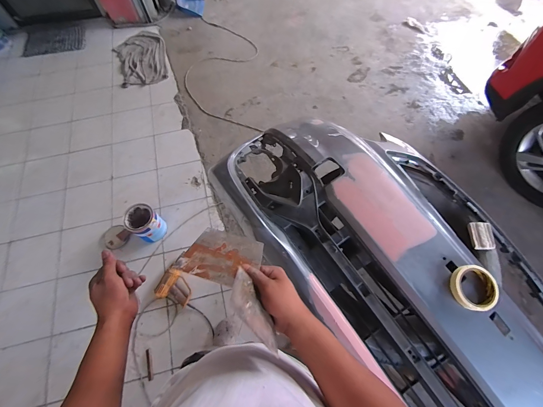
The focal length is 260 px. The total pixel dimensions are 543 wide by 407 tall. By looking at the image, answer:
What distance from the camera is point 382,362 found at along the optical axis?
60.2 centimetres

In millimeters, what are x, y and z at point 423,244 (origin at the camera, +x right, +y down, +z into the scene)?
(363, 99, 623)

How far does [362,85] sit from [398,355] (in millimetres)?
2148

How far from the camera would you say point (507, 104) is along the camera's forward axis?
1.702 meters

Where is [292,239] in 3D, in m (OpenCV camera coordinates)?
(0.055, 0.093, 0.680)

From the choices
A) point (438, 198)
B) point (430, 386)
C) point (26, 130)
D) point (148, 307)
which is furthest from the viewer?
point (26, 130)

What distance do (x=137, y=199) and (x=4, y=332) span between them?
999mm

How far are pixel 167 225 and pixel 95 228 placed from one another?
1.607ft

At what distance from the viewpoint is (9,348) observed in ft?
4.755

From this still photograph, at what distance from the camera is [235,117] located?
206.0 cm

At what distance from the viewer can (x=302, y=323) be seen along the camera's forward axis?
0.388 m

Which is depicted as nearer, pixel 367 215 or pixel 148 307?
pixel 367 215

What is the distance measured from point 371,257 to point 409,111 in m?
1.882

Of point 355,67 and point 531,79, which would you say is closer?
point 531,79

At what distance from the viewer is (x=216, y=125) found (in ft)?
6.627

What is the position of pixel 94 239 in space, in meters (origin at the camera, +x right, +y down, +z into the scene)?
(-1.167, 0.236, 1.714)

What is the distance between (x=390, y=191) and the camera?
677 millimetres

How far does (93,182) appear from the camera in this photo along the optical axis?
6.017ft

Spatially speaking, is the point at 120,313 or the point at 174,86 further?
the point at 174,86

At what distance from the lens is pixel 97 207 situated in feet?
5.683

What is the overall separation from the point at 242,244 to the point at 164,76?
7.792 ft

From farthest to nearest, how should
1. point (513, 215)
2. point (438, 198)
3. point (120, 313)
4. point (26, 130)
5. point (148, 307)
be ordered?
point (26, 130) → point (513, 215) → point (148, 307) → point (438, 198) → point (120, 313)

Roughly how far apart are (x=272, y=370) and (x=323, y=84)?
225.5 cm
